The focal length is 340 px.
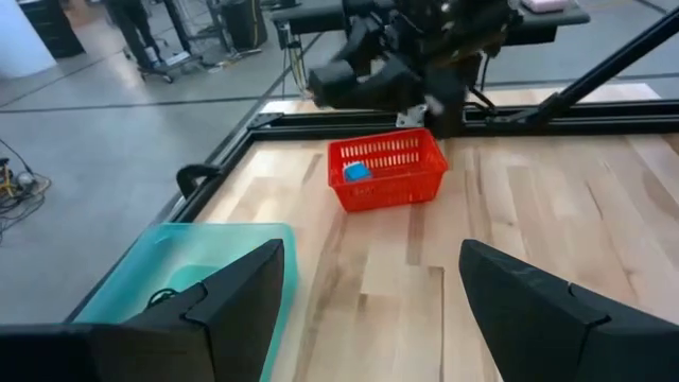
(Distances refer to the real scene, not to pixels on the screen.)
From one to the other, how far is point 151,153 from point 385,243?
8.308 feet

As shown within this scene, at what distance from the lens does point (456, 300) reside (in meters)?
0.36

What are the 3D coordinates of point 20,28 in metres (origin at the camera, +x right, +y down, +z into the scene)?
(-3.647, -1.893, 3.868)

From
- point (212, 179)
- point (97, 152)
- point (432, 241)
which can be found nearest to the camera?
point (432, 241)

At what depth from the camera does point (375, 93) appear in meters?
0.33

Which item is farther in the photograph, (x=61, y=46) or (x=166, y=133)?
(x=61, y=46)

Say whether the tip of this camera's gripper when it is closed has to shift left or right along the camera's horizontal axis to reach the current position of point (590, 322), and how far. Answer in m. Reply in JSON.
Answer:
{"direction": "right", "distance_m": 0.033}

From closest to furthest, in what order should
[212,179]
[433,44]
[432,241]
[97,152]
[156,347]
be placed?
1. [156,347]
2. [433,44]
3. [432,241]
4. [212,179]
5. [97,152]

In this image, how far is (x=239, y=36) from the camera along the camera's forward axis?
372.3 centimetres

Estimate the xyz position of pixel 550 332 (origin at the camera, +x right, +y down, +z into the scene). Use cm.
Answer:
(4.1, 2.7, 6.7)

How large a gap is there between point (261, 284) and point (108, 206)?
2.39 m

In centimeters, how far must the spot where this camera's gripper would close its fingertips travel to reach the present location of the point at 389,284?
29.4

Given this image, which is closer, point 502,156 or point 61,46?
point 502,156

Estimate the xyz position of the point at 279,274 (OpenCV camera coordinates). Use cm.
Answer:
(-1.8, 2.2, 9.7)

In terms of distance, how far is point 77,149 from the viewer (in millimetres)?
2706

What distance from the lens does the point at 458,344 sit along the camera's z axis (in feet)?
1.08

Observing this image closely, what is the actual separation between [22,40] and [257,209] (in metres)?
5.21

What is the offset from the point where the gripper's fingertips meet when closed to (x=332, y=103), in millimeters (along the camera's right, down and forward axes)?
(-20, -107, 219)

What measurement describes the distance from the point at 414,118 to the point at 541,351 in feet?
1.88

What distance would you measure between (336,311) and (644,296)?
0.30 meters

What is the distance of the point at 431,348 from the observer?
0.33 metres

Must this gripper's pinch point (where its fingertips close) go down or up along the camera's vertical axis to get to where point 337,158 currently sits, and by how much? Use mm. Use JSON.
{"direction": "up", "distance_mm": 77}

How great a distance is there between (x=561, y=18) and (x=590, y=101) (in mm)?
328

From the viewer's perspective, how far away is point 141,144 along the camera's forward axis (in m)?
2.61

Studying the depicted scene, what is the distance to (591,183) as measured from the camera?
0.46m

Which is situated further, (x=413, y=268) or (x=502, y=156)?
(x=502, y=156)

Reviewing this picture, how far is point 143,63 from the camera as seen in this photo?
3612 mm
